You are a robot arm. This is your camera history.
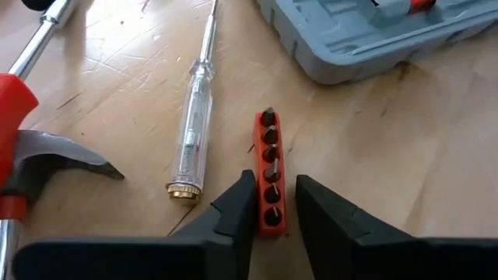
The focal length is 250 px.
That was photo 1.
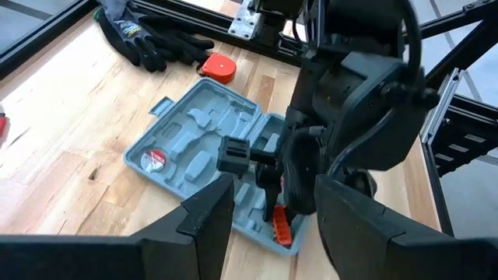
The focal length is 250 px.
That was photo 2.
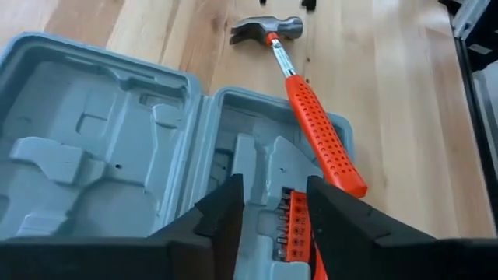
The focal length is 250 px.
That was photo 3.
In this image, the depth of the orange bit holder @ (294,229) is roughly 175 millimetres.
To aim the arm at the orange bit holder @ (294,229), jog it 20 millimetres right and 62 millimetres down.
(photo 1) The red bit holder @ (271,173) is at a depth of 99 millimetres.
